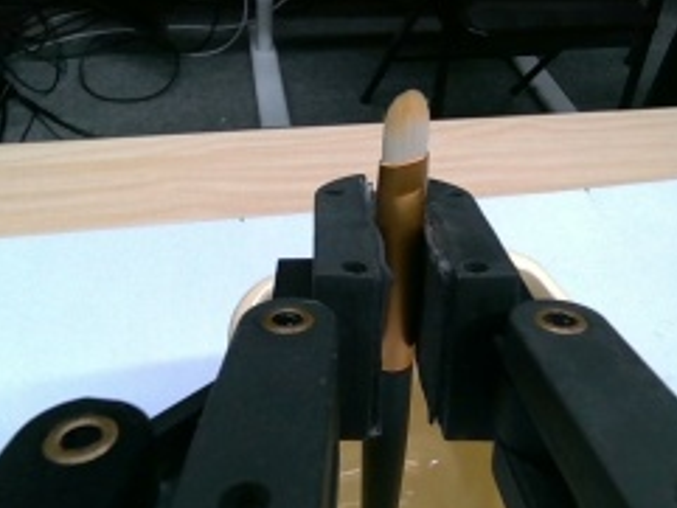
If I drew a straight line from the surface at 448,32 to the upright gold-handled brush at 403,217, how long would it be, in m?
~1.02 meters
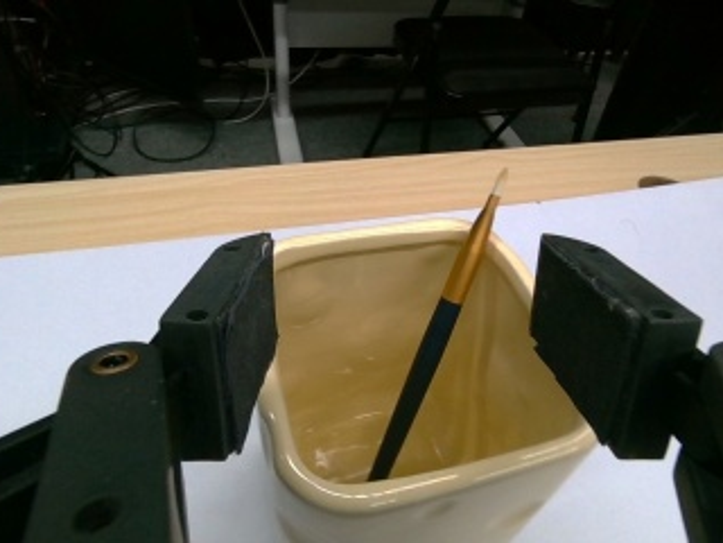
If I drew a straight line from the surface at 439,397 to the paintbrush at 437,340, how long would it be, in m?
~0.06 meters
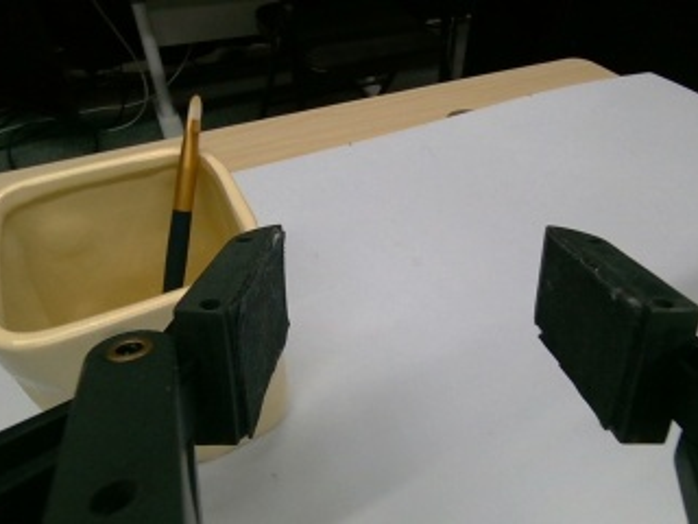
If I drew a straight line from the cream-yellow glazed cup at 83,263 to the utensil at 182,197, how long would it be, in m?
~0.06 meters
